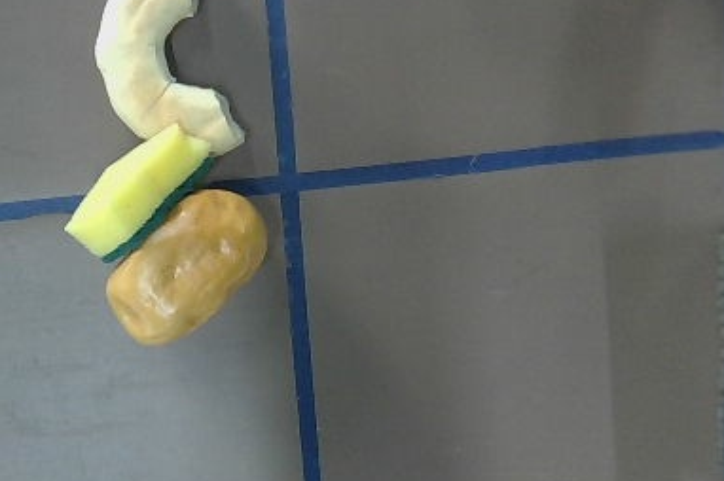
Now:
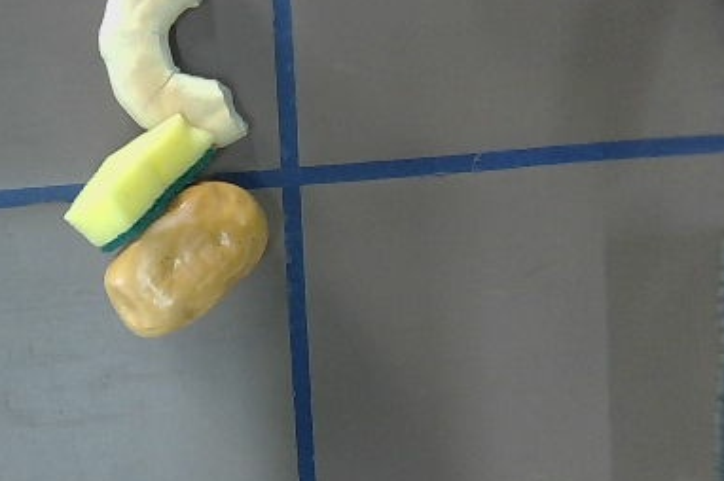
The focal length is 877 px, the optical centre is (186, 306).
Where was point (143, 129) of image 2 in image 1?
[141, 140]
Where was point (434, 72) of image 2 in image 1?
[429, 76]
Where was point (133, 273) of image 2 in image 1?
[135, 282]
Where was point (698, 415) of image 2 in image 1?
[700, 410]
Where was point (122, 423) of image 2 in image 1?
[127, 431]
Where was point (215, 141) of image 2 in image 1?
[212, 149]
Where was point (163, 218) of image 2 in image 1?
[164, 227]
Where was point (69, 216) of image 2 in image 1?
[70, 228]
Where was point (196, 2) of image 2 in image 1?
[190, 13]
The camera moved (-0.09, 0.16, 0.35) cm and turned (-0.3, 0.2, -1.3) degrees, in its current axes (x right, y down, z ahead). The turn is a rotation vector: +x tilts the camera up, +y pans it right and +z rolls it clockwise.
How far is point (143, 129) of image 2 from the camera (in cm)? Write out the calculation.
Same point in image 1: (141, 140)
Lens distortion: small
With the camera's turn undone = (141, 140) rotated by (0.3, -0.2, 1.3) degrees = (142, 134)
Shift in y = 134 - 129 = 5 px, too small to triangulate
Estimated depth: about 47.2 cm
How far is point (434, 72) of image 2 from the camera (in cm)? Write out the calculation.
Same point in image 1: (429, 76)
Lens distortion: small
With the camera's turn undone = (429, 76) rotated by (0.3, -0.2, 1.3) degrees = (431, 77)
Shift in y = 77 - 72 = 5 px, too small to triangulate
Estimated depth: about 46.4 cm
